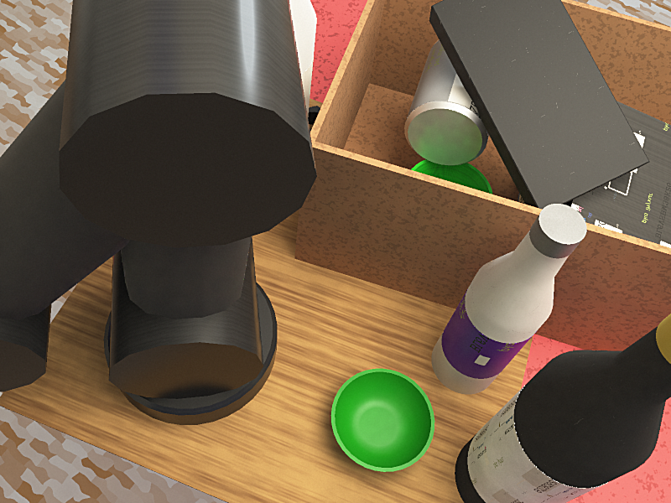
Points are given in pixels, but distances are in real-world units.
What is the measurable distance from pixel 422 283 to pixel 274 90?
0.372 metres

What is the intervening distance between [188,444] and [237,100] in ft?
1.219

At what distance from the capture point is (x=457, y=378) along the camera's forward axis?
56.4 centimetres

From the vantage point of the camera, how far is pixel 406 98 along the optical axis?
763mm

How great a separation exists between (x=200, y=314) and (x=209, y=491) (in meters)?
0.170

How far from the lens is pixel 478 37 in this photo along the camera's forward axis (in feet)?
1.762

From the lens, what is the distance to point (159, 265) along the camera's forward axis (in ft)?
1.263

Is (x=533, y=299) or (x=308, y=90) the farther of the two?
(x=308, y=90)

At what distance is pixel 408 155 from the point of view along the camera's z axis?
719mm

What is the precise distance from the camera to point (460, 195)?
0.492 m

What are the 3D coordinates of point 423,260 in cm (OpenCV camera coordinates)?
(7.8, 0.8, 57.7)

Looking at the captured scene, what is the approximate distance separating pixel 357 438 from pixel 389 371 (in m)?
0.062

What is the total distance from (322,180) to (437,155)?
0.130 meters

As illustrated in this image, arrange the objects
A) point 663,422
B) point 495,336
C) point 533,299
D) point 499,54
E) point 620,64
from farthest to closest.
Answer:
point 620,64 > point 663,422 > point 499,54 > point 495,336 > point 533,299

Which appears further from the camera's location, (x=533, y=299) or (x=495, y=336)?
(x=495, y=336)

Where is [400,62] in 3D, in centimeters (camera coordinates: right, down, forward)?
(7.2, -21.0, 73.1)

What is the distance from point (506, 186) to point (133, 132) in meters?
0.525

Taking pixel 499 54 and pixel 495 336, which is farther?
pixel 499 54

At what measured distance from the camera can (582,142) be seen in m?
0.524

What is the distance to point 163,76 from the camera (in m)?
0.245

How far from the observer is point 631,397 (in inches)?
13.24

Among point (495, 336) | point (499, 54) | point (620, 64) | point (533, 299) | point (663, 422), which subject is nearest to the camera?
point (533, 299)

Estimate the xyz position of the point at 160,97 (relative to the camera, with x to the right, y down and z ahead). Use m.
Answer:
(-0.064, -0.057, 0.242)
